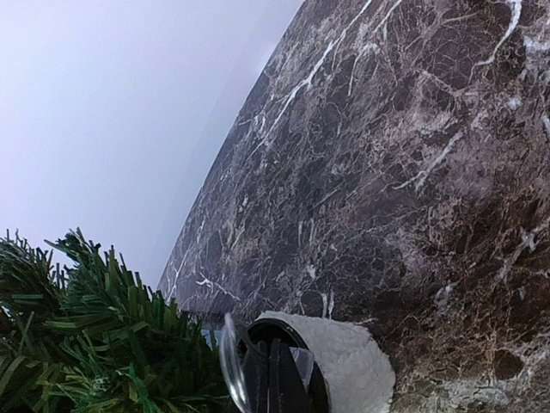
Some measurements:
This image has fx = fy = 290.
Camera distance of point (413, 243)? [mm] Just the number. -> 167
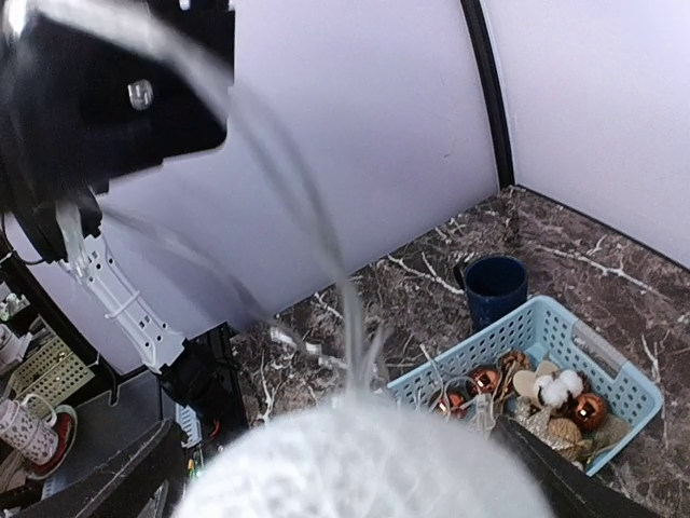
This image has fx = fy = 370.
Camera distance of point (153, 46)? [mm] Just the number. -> 74
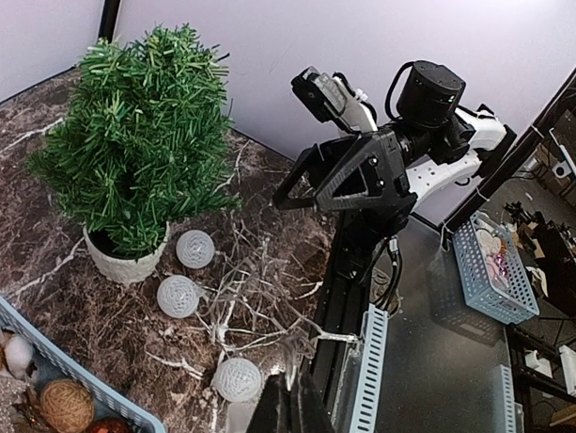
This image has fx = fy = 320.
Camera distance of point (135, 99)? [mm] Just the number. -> 205
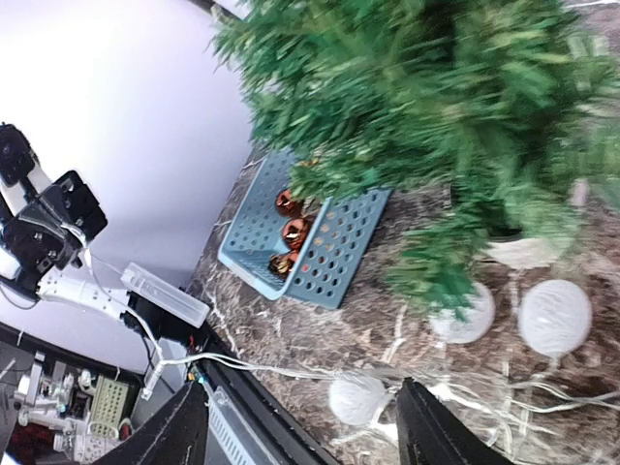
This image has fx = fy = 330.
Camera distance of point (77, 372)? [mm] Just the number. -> 1006
